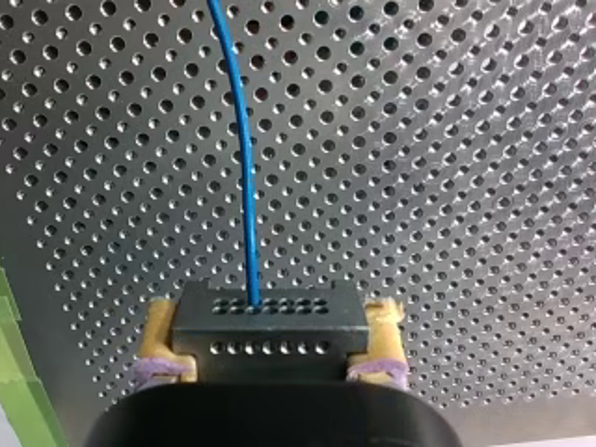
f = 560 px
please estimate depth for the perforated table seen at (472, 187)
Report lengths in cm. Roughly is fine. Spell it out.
forty centimetres

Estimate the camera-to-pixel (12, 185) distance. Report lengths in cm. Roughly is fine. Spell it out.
thirty-seven centimetres

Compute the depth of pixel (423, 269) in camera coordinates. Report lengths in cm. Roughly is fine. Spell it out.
forty-three centimetres

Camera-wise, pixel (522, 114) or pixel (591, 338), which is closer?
pixel (522, 114)

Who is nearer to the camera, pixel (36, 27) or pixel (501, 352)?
pixel (36, 27)

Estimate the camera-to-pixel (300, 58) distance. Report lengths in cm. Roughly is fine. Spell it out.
thirty-four centimetres

